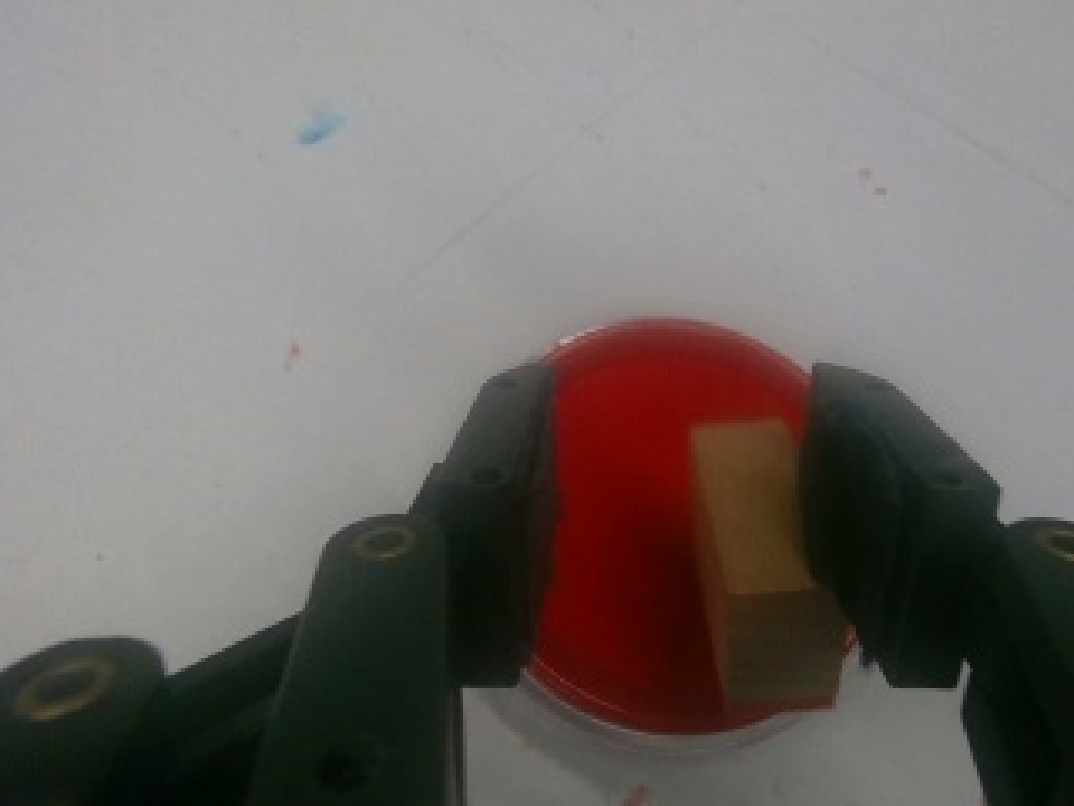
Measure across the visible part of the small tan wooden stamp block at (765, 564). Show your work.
True size ≈ 4.5 cm
Endpoints: (743, 421), (789, 709)
Size in pixels = √((789 − 743)² + (709 − 421)²) = 292 px
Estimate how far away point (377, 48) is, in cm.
18.8
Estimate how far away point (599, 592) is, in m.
0.124
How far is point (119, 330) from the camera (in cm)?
14.9
